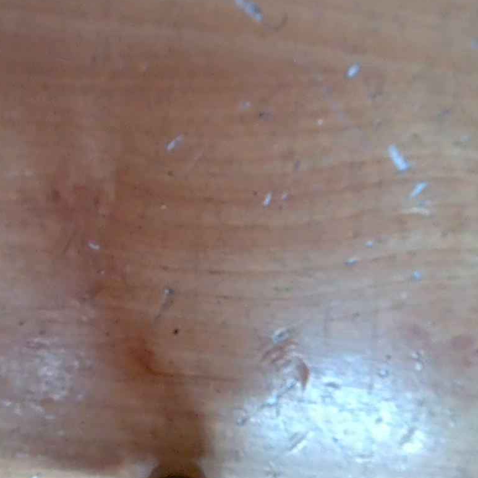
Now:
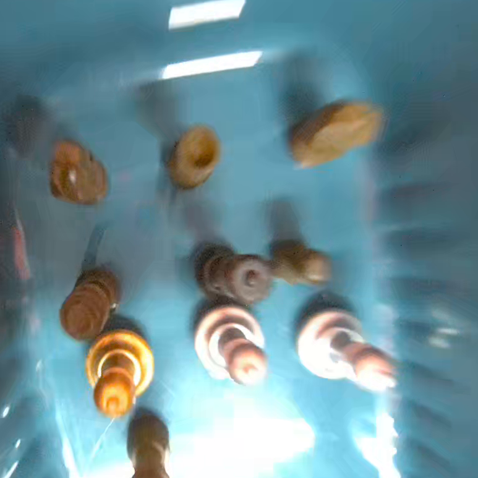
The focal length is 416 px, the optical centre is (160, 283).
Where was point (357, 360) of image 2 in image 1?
out of view
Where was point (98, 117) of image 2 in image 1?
out of view
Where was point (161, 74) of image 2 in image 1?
out of view
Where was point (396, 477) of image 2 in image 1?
out of view
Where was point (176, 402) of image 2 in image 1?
out of view
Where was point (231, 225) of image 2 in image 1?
out of view
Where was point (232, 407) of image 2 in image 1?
out of view
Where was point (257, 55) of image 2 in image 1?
out of view
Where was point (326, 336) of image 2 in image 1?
out of view
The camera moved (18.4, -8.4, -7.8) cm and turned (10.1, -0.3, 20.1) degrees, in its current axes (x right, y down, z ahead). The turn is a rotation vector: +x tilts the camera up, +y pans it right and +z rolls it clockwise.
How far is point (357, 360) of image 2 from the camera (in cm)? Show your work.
Match in image 1: out of view, so can't triangulate
Depth ≈ 14.1 cm
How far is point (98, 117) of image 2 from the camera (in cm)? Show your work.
Match in image 1: out of view, so can't triangulate
Depth ≈ 14.9 cm
